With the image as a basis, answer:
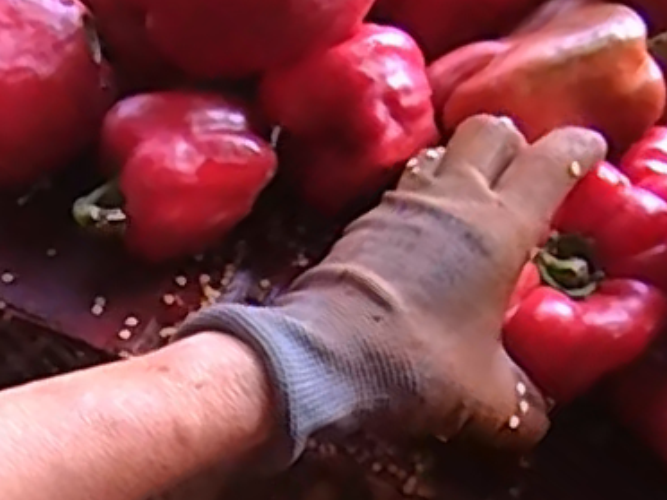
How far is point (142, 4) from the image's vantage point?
1.393ft

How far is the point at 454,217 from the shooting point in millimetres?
362

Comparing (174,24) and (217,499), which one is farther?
(217,499)

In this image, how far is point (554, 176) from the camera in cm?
37.9

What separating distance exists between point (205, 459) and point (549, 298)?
14.7cm

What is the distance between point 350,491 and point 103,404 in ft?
1.489

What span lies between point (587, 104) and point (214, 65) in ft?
0.508

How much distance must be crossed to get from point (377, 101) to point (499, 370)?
127 millimetres

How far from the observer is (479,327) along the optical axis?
14.00 inches

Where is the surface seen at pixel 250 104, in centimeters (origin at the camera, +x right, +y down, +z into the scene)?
(-3.7, -6.3, 44.7)

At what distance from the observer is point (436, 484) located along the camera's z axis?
410 mm

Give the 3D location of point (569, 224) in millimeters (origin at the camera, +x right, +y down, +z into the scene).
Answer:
(88, -9, 405)

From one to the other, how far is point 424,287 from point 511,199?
1.88 inches

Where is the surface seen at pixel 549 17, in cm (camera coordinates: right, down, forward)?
(9.1, -9.9, 46.5)

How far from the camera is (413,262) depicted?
1.149 ft

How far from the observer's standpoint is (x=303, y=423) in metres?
0.316

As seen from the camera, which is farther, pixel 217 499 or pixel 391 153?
pixel 217 499

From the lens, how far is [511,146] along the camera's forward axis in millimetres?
392

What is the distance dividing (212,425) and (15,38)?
0.656 feet

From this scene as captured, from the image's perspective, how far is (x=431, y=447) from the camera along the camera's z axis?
16.22 inches
